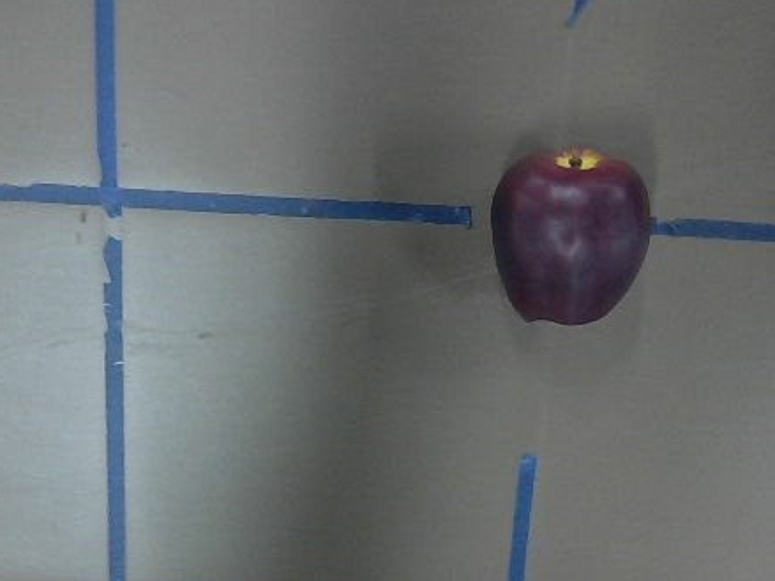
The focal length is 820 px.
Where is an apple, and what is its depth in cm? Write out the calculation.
Pixel: (569, 218)
Edges: (571, 149), (571, 324)
Size in the image = 324 - 149 = 175 px
Real size ~ 8.6 cm
Depth = focal length * real size / size in the image = 820 * 8.6 / 175 = 40.3 cm
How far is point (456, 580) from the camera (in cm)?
49.5
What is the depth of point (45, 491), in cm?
47.4
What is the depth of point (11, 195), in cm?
43.3
